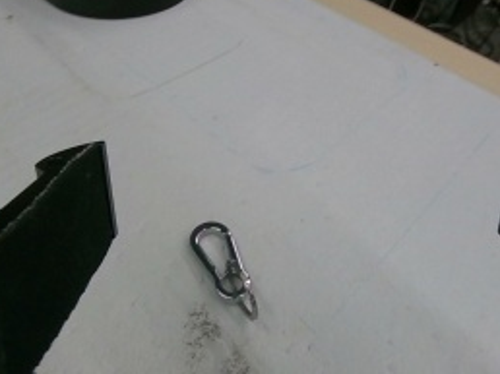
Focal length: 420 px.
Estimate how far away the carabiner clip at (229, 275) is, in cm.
22.4
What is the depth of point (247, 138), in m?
0.289
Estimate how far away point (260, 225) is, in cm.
24.1
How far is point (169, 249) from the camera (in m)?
0.227
